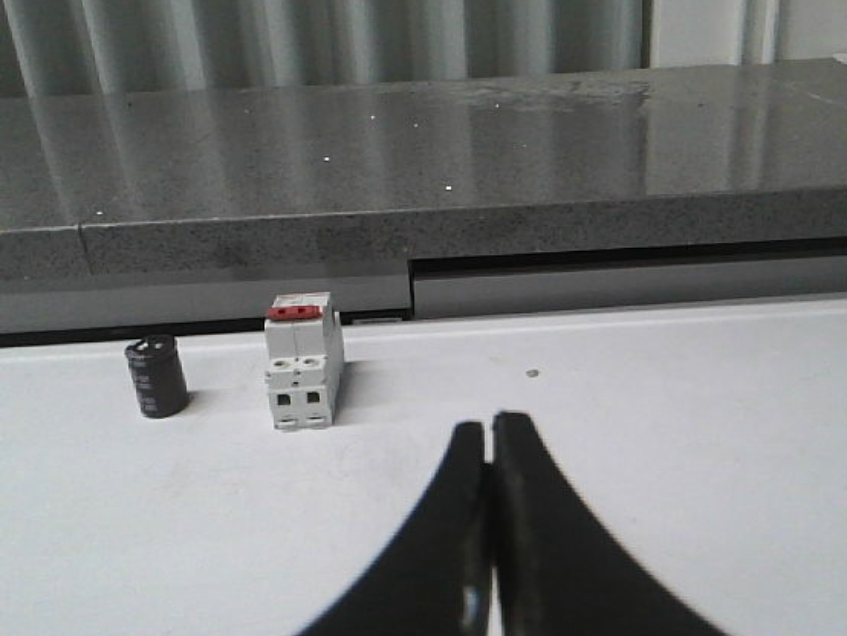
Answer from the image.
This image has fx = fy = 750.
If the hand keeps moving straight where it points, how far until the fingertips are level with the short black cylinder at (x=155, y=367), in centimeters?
32.0
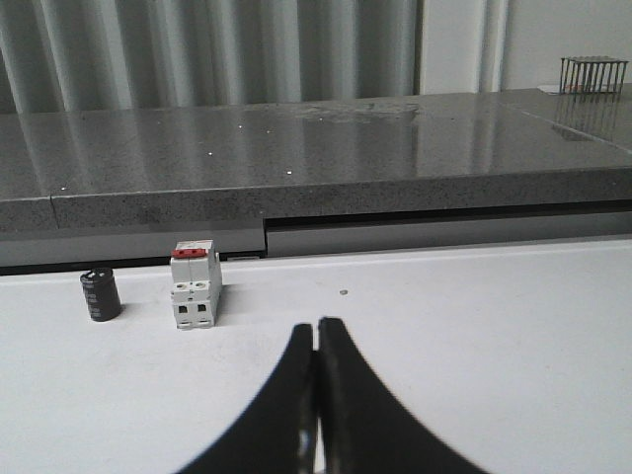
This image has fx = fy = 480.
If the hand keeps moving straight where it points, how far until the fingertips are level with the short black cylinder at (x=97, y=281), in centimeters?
32.1
